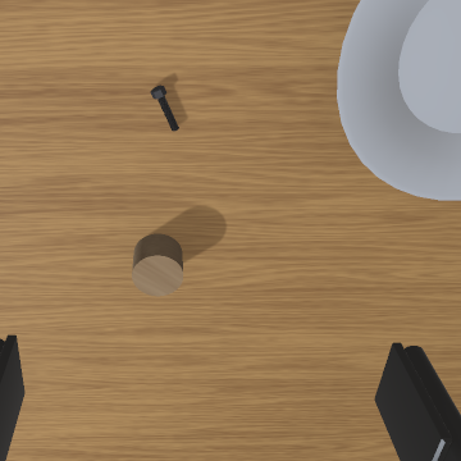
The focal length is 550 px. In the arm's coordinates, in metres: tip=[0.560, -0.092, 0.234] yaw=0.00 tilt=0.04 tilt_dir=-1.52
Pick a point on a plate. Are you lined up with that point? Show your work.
Plate: at (460, 94)
Spot straight below the gripper: (180, 83)
Error right in the image: about 0.133 m
Error up in the image: about 0.000 m
Image right, in the arm's axes = (cos(yaw), sin(yaw)) = (cos(0.00), sin(0.00)) = (1.000, 0.000)
Image up, in the arm's axes = (-sin(yaw), cos(yaw)) = (0.000, 1.000)
Move = error right * image right + error up * image up = 0.133 * (1.000, 0.000) + 0.000 * (0.000, 1.000) = (0.133, 0.000) m
Target = tip + move = (0.560, -0.092) + (0.133, 0.000) = (0.693, -0.092) m
Length of the move = sqrt(0.133^2 + 0.000^2) = 0.133 m
Lined up (within 0.02 m)? 0.133 >= 0.02, so no
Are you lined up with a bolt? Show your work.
Bolt: at (160, 97)
Spot straight below the gripper: (180, 83)
Error right in the image: about -0.009 m
Error up in the image: about -0.006 m
Image right, in the arm's axes = (cos(yaw), sin(yaw)) = (cos(0.00), sin(0.00)) = (1.000, 0.000)
Image up, in the arm's axes = (-sin(yaw), cos(yaw)) = (0.000, 1.000)
Move = error right * image right + error up * image up = -0.009 * (1.000, 0.000) + (-0.006) * (0.000, 1.000) = (-0.009, -0.006) m
Target = tip + move = (0.560, -0.092) + (-0.009, -0.006) = (0.551, -0.098) m
Length of the move = sqrt((-0.009)^2 + (-0.006)^2) = 0.011 m
Lined up (within 0.02 m)? 0.011 < 0.02, so yes
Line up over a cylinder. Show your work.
Cylinder: at (158, 265)
Spot straight below the gripper: (180, 83)
Error right in the image: about -0.008 m
Error up in the image: about -0.093 m
Image right, in the arm's axes = (cos(yaw), sin(yaw)) = (cos(0.00), sin(0.00)) = (1.000, 0.000)
Image up, in the arm's axes = (-sin(yaw), cos(yaw)) = (0.000, 1.000)
Move = error right * image right + error up * image up = -0.008 * (1.000, 0.000) + (-0.093) * (0.000, 1.000) = (-0.008, -0.093) m
Target = tip + move = (0.560, -0.092) + (-0.008, -0.093) = (0.552, -0.185) m
Length of the move = sqrt((-0.008)^2 + (-0.093)^2) = 0.093 m
Already lined up (within 0.02 m)? 0.093 >= 0.02, so no
